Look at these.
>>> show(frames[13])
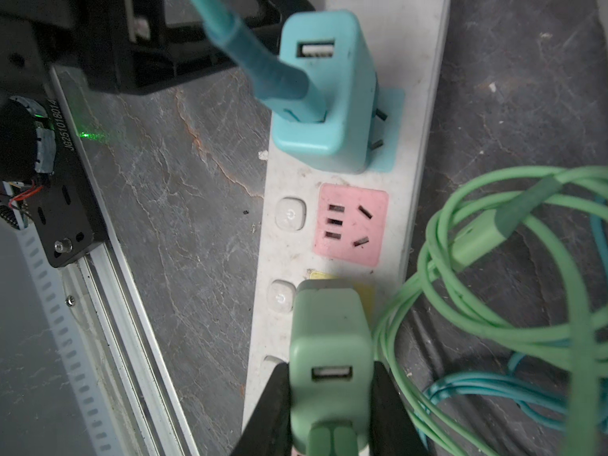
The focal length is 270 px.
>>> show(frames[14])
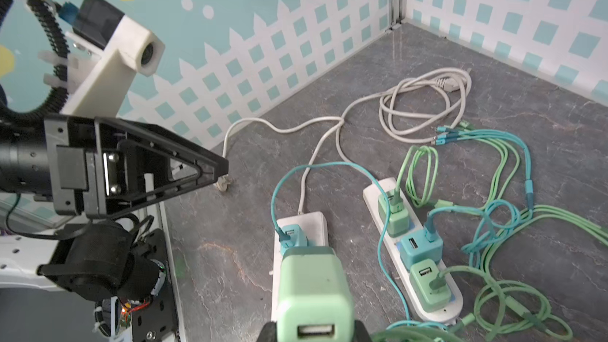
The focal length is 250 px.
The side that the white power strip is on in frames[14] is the right.
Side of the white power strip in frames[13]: right.
